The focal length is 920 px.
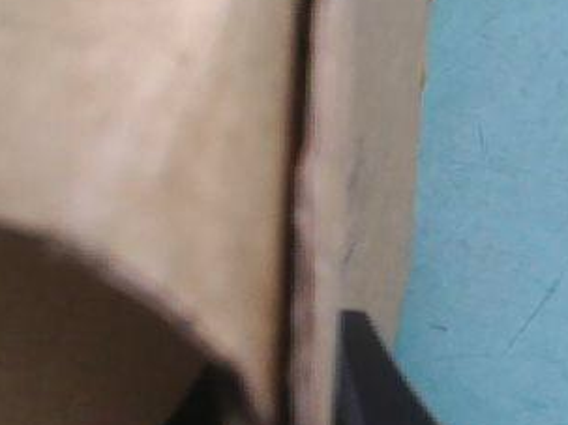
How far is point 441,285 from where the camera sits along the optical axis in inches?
11.83

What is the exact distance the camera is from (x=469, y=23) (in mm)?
319

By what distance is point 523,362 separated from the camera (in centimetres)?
29.3

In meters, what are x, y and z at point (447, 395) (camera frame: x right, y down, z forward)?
(0.051, 0.057, 0.293)

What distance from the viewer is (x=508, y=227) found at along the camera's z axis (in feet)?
0.992

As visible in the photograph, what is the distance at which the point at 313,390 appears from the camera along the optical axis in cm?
10.0

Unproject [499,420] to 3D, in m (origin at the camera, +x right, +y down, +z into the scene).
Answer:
(0.066, 0.063, 0.290)

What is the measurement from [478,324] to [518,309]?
1.3cm

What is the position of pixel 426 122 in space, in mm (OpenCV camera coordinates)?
(48, -31, 313)

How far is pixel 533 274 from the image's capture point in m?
0.299

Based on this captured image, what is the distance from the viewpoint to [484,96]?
1.025 ft

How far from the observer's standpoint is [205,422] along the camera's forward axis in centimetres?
9.3

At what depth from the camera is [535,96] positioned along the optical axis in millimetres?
311
